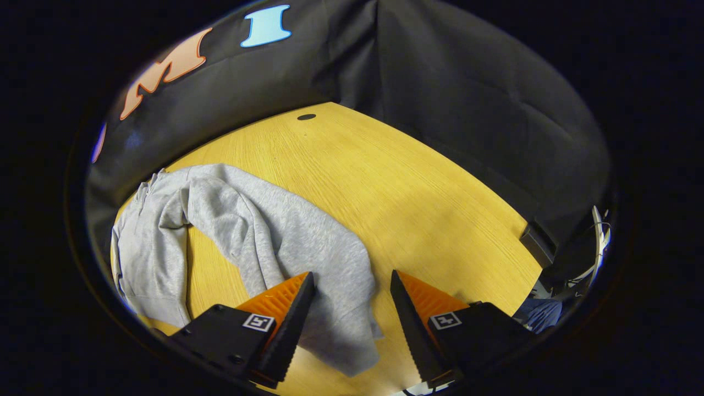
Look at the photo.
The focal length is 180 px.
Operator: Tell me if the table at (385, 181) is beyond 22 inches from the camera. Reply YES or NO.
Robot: NO
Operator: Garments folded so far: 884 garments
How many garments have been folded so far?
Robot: So far, 884 garments have been folded.
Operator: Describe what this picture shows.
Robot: A gripper with black and orange fingers is held over a grey garment lying on a yellow wooden table, with black cloth behind it.
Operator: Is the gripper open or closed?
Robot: Open
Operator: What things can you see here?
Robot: A grey piece of clothing, a yellow wooden table, black cloth with coloured letters on it, and two black and orange gripper fingers.
